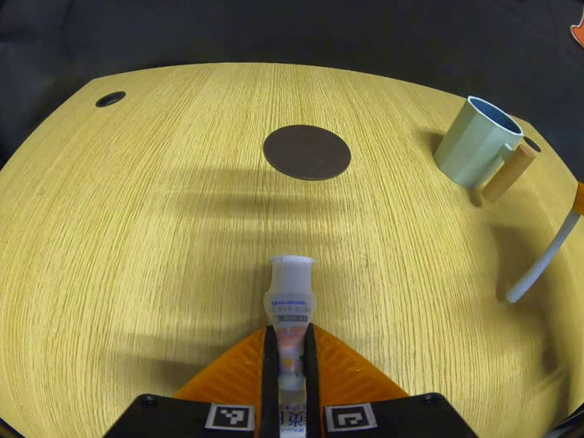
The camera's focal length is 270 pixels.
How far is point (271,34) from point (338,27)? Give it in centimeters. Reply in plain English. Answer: Taking depth into account, point (271,34) and point (338,27) are 12.1 cm apart.
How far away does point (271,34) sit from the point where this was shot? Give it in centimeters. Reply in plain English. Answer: Point (271,34) is at a depth of 36.3 cm.
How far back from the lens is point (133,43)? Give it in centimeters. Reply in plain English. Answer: The camera is separated from point (133,43) by 32.9 cm.
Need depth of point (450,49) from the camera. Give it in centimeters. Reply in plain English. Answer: The z-distance from the camera to point (450,49) is 36.5 cm.
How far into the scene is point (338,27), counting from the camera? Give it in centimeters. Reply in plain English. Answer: Relative to the camera, point (338,27) sits at a depth of 35.1 cm.
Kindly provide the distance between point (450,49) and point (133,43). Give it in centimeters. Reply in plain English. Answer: The segment joining point (450,49) and point (133,43) has a length of 61.6 cm.
